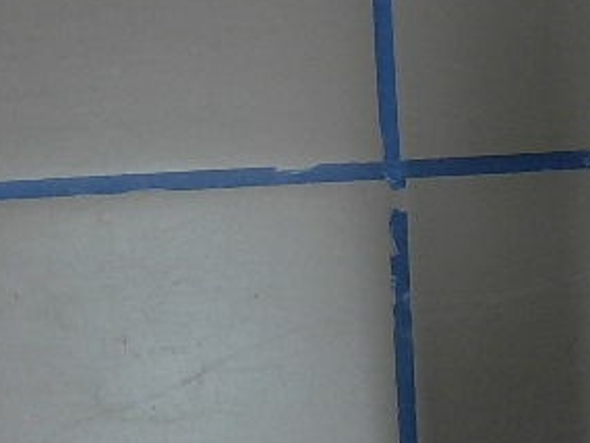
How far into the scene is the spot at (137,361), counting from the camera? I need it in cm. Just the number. 53.1
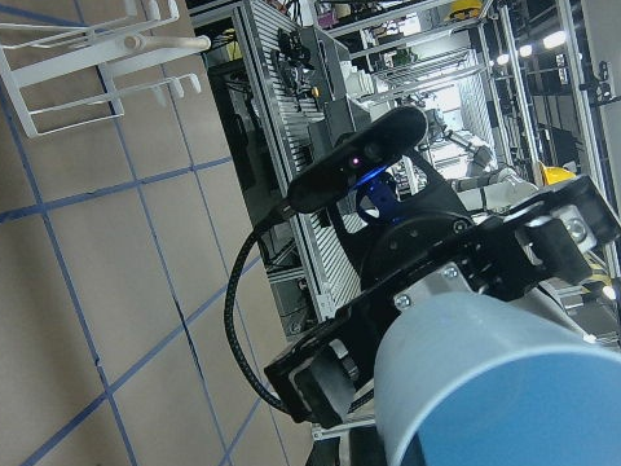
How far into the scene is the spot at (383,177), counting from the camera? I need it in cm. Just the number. 33.2
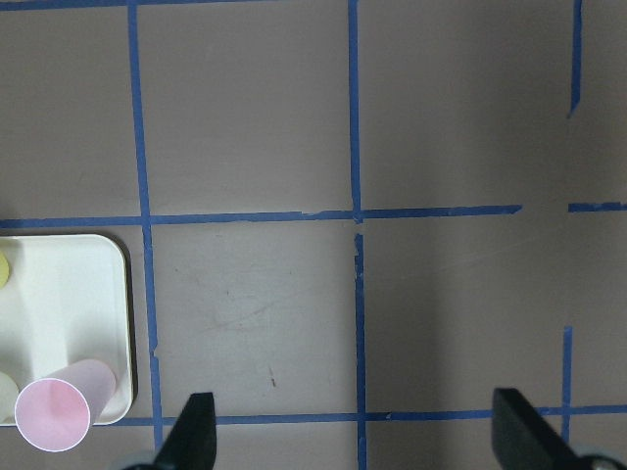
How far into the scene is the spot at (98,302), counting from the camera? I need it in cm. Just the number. 52.2
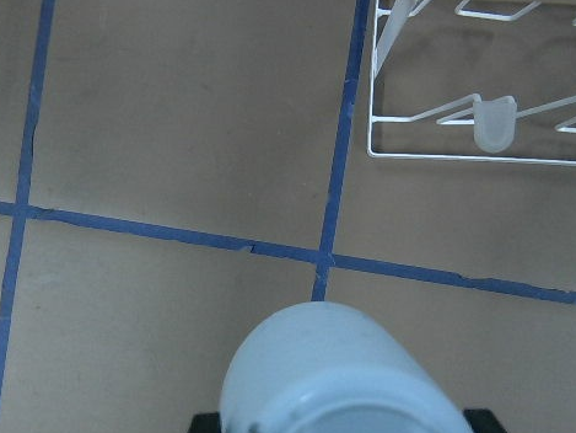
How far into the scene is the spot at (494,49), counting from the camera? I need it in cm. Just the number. 42.9
